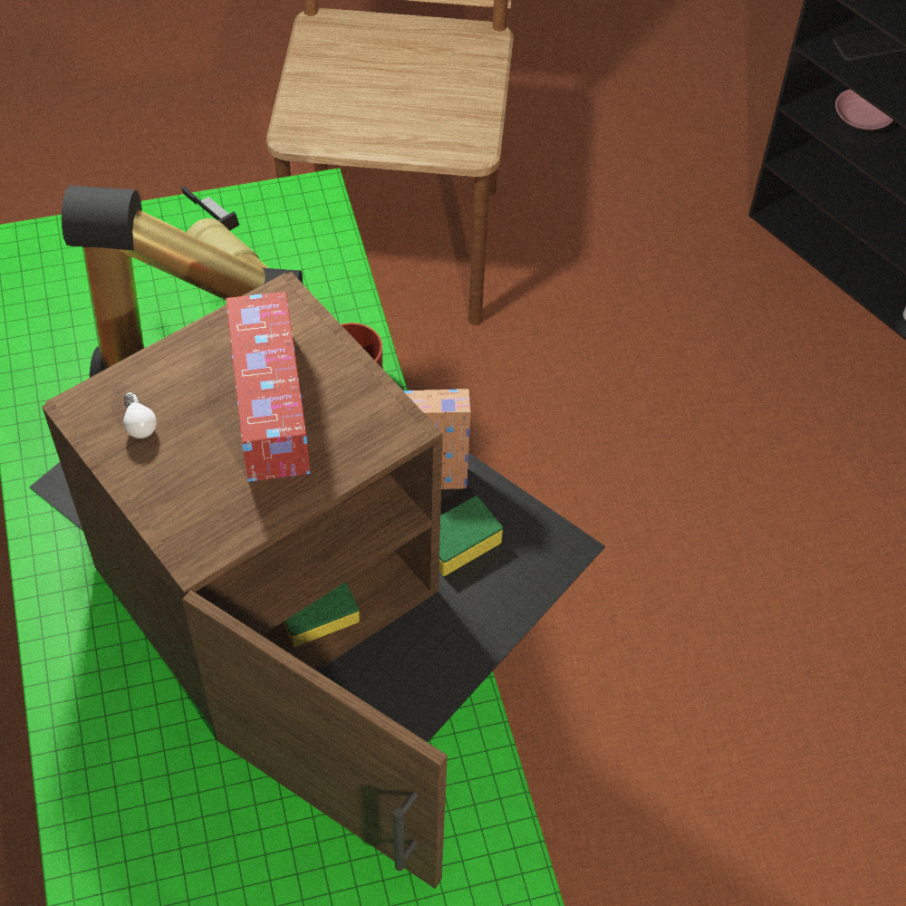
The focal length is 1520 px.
The sponge at [467, 534] is roughly 9cm across.
The width of the box at [267, 387] is 7cm.
Based on the photo, the length of the box at [267, 387] is estimated at 22cm.
The z-distance from the camera to the sponge at [467, 534] is 203cm.
